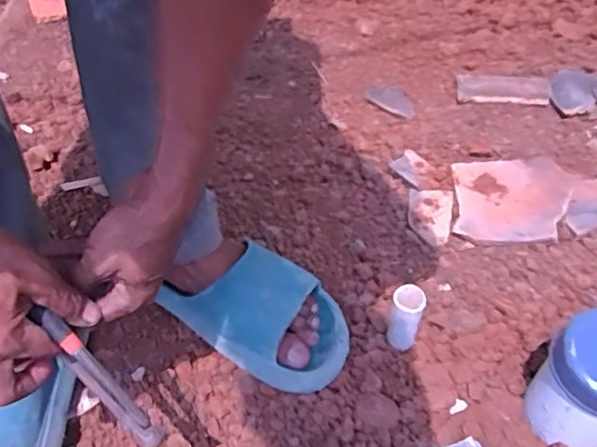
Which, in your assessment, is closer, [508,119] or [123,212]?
[123,212]

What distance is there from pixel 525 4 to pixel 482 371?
79.9cm

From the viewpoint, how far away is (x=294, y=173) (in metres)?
0.844

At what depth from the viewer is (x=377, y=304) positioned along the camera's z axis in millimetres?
691

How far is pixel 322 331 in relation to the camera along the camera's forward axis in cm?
62.6

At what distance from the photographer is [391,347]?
2.120 feet

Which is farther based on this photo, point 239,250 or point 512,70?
point 512,70

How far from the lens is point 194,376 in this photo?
62.5cm

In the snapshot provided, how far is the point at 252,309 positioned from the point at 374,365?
5.80 inches

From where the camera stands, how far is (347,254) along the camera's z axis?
0.743 meters

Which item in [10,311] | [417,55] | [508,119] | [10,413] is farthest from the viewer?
[417,55]

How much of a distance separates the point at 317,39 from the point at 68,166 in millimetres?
481

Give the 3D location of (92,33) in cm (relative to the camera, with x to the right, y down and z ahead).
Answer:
(-16.9, -15.5, 50.1)

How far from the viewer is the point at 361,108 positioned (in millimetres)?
964

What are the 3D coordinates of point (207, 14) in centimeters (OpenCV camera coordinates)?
(-5.2, -11.9, 35.3)

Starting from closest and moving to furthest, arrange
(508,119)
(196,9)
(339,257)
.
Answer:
(196,9)
(339,257)
(508,119)

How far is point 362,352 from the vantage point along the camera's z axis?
65.5cm

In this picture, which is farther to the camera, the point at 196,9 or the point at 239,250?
the point at 239,250

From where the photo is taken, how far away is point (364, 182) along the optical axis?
2.739ft

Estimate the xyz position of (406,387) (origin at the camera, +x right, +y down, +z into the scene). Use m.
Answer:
(0.110, 0.167, 0.604)

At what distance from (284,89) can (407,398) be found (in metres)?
0.580

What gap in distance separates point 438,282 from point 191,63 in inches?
17.67

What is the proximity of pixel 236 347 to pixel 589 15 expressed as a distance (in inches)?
35.63
